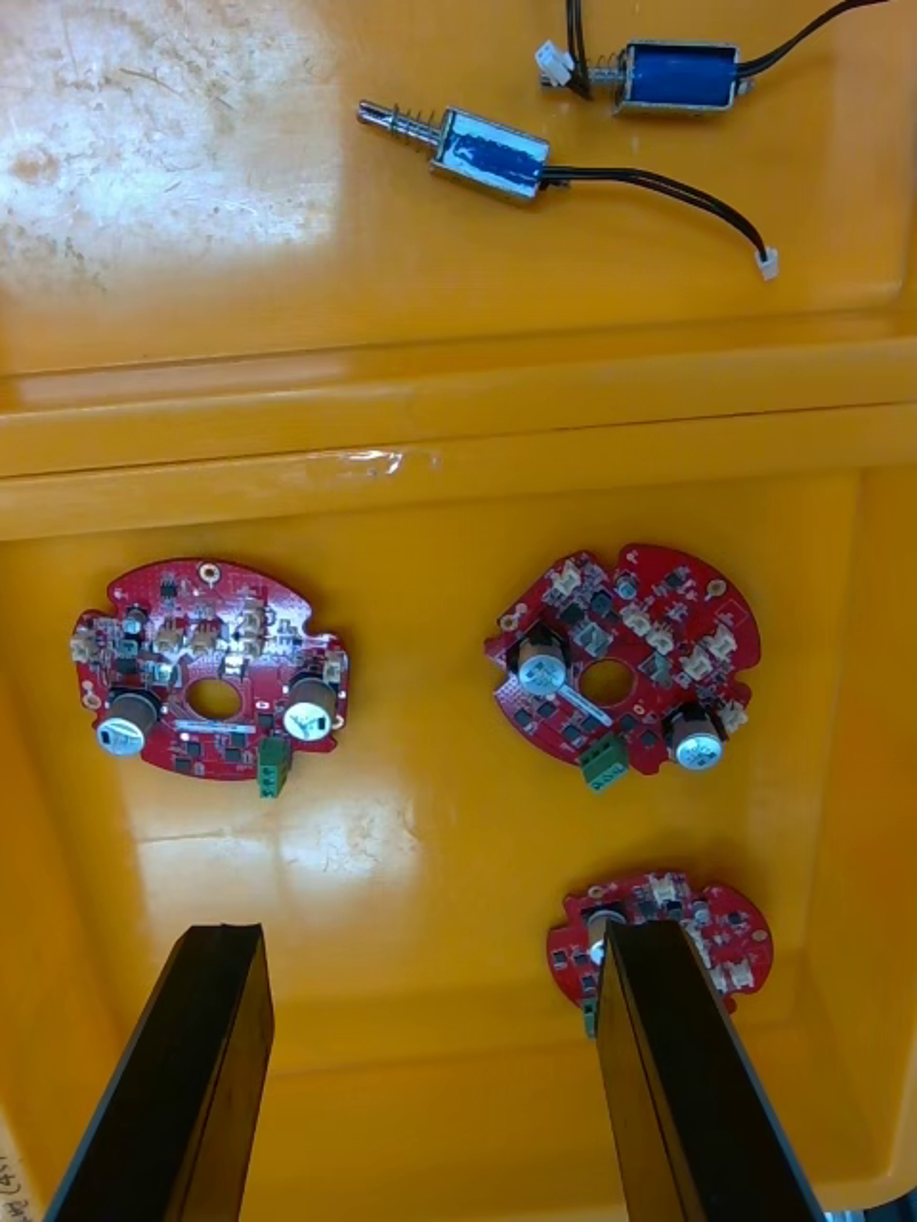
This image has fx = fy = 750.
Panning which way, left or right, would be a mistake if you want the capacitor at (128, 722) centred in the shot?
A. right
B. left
A.
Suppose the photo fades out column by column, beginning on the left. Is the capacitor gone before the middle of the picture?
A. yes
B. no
A.
